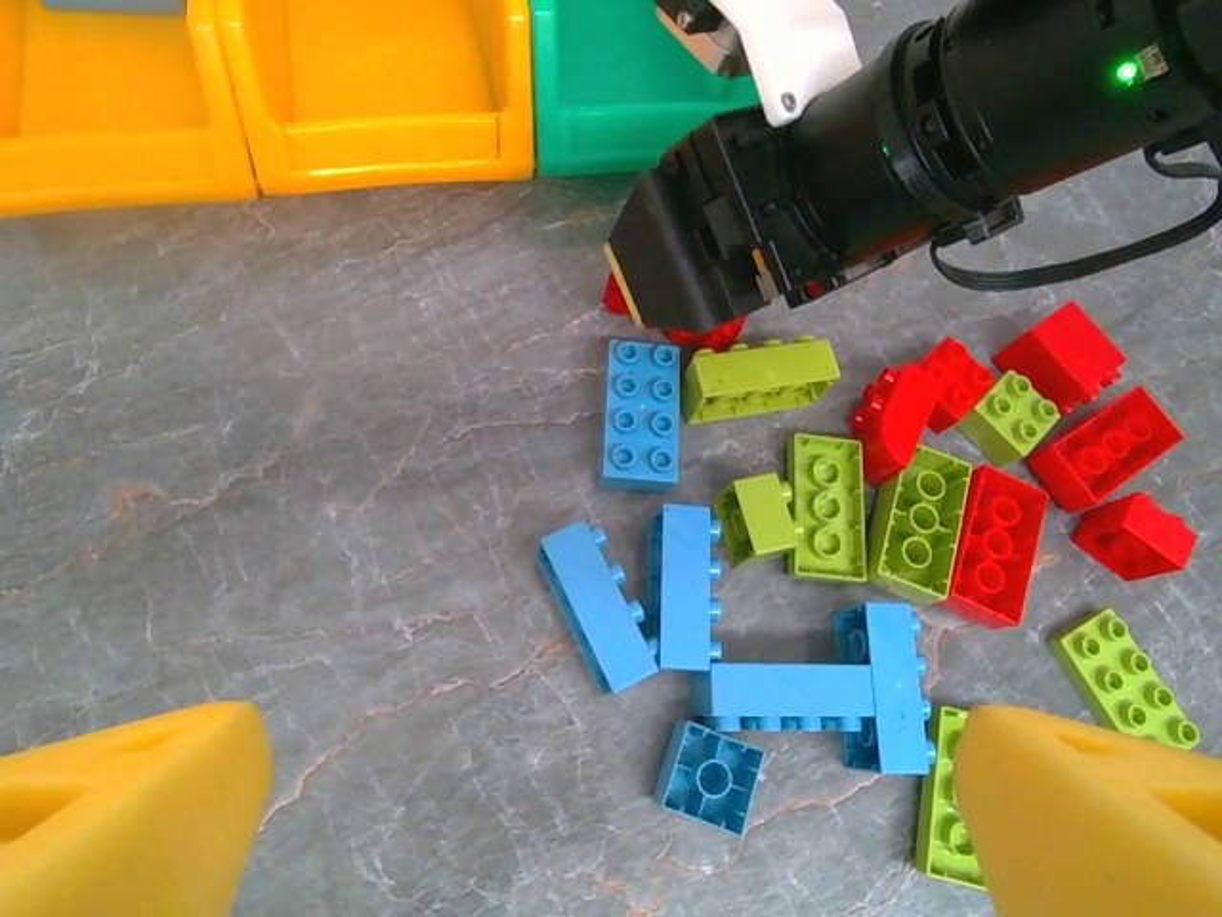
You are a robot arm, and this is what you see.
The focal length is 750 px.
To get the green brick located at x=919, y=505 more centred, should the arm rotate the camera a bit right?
yes
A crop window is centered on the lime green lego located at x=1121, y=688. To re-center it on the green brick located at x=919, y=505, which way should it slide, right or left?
left
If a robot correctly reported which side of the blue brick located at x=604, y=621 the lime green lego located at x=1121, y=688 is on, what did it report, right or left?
right
